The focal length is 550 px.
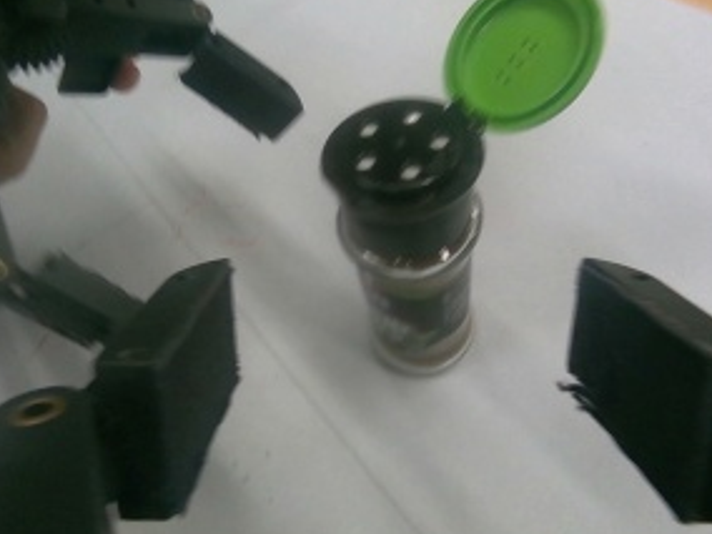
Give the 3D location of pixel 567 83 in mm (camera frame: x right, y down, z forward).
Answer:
(52, -45, 132)

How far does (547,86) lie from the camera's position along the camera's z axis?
135 mm

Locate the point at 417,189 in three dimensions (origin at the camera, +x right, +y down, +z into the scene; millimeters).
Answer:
(14, -18, 127)

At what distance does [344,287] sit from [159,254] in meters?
0.095

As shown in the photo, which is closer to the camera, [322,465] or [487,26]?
[487,26]

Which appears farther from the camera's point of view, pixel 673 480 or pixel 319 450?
pixel 319 450

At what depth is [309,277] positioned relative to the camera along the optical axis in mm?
244

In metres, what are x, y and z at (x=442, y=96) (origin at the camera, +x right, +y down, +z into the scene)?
(0.047, -0.092, 0.293)

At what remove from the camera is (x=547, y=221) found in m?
0.241

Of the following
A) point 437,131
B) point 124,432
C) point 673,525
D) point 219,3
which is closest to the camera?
point 124,432

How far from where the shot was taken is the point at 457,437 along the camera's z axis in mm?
198

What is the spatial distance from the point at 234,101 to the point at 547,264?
14.4 cm

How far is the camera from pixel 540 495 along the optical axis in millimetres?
183

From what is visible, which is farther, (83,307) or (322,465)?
(322,465)

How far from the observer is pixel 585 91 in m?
0.279

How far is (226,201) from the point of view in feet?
0.907

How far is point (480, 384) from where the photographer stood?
0.207 meters

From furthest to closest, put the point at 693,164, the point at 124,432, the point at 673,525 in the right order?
the point at 693,164
the point at 673,525
the point at 124,432

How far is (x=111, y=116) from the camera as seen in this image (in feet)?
1.071

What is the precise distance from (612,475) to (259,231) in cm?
17.8

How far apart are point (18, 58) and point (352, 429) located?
0.160 m

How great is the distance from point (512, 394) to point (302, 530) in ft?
0.294
